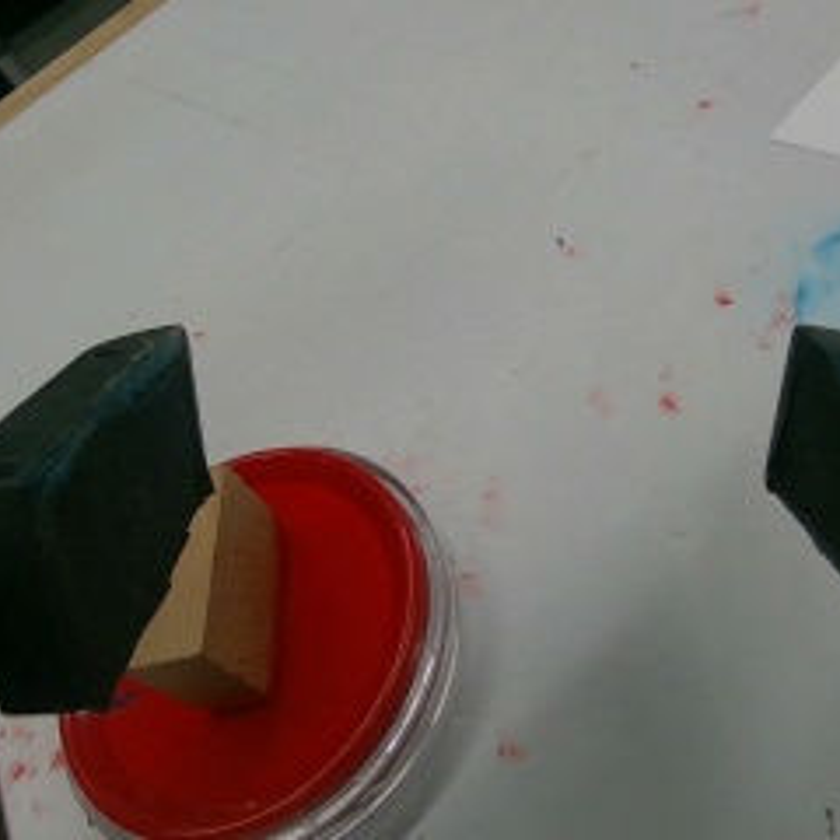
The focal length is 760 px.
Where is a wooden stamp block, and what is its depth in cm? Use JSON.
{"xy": [215, 596], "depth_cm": 12.4}
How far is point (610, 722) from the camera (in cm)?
12.5
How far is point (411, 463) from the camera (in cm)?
16.9
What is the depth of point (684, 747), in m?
0.120
